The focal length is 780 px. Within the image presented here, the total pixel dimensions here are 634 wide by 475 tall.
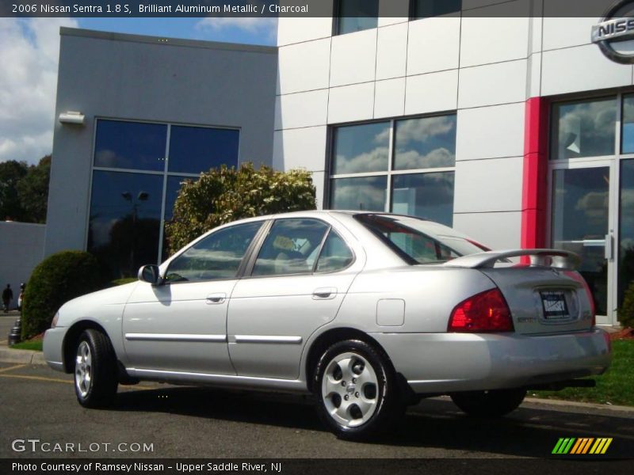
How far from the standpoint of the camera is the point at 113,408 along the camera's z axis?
6.64m

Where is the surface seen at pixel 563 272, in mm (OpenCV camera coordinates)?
(1634, 233, 5156)

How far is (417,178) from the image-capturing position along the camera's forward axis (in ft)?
44.9

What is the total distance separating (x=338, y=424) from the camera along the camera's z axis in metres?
4.97

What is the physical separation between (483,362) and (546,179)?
26.9 ft

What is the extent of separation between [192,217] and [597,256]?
6209mm

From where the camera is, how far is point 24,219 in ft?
240

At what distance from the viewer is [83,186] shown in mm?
17453

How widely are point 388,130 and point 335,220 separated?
8748mm

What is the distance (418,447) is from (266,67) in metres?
13.8

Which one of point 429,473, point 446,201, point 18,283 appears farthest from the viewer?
point 18,283

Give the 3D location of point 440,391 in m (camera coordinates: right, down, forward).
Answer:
(0.73, 0.92, 4.64)

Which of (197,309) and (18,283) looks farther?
(18,283)

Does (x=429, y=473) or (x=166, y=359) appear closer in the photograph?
(x=429, y=473)

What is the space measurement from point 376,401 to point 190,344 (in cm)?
176

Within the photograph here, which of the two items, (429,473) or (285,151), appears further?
(285,151)

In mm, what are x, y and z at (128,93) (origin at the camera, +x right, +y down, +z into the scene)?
(-4198, -3208, 17375)

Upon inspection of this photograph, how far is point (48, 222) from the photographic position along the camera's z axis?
17297 mm

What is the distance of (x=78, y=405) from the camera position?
6.77 metres

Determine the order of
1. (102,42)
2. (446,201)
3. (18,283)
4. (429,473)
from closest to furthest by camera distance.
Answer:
(429,473) → (446,201) → (102,42) → (18,283)

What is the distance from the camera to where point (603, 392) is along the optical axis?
7.20 metres

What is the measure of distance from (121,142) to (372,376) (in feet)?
45.5

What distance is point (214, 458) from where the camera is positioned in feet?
15.2
